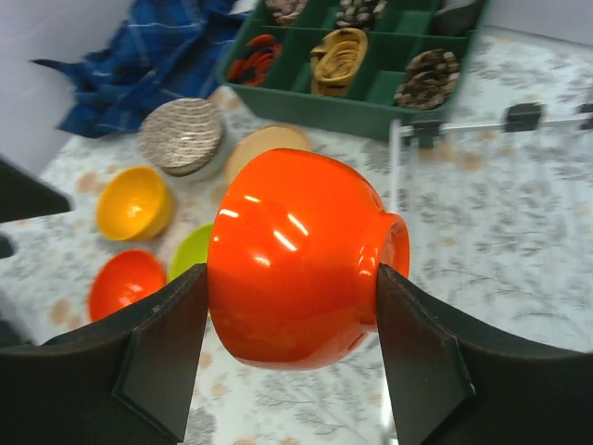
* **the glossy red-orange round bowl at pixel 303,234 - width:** 2.6 inches
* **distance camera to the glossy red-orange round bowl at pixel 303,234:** 5.4 inches
